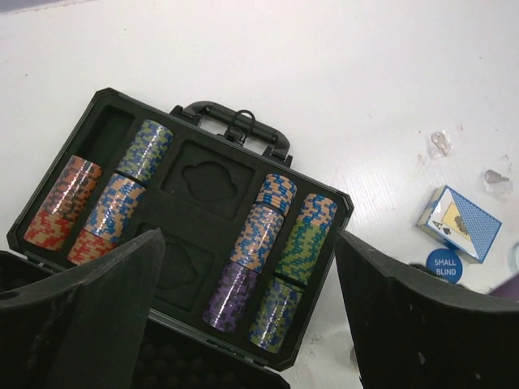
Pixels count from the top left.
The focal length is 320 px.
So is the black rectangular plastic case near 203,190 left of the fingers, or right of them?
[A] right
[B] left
[B] left
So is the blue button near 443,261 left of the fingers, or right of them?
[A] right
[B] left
[A] right
